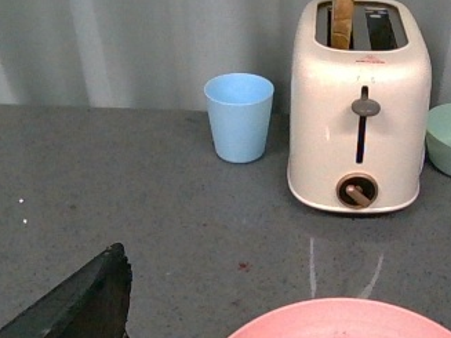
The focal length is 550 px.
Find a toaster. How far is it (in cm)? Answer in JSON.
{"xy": [359, 95], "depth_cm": 47.9}
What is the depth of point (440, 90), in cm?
71.5
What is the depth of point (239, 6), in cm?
67.1
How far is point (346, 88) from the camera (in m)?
0.479
